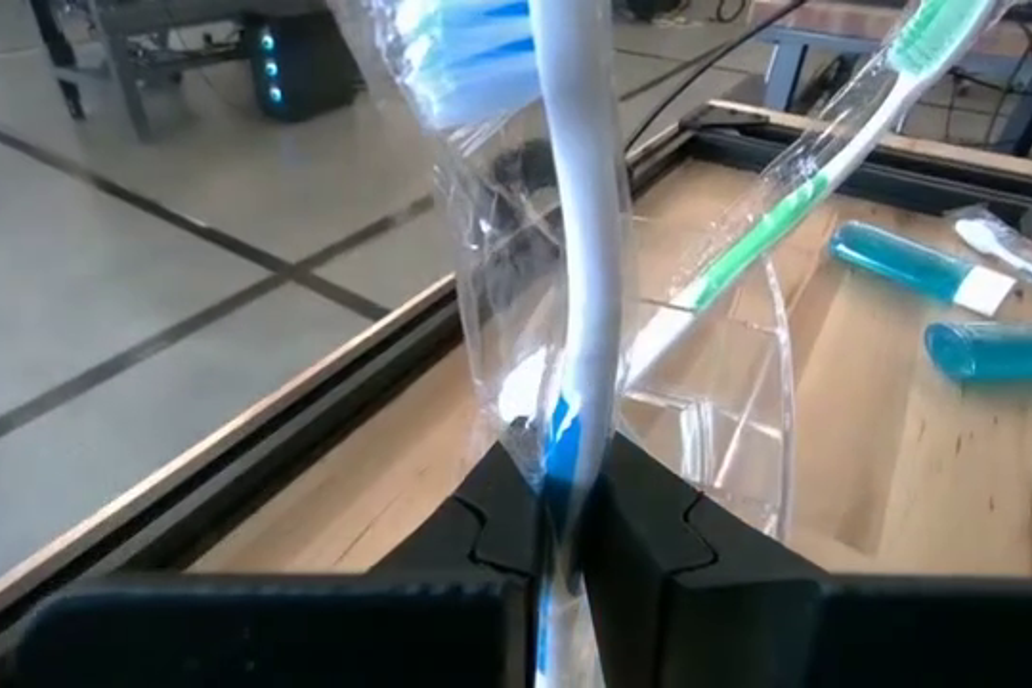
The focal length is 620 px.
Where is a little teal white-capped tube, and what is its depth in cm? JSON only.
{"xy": [981, 352], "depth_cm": 28.0}
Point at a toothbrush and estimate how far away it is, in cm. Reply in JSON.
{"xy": [939, 37], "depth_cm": 18.1}
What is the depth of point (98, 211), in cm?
216.1
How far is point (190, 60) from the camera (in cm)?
275.1
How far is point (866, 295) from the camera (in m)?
0.342
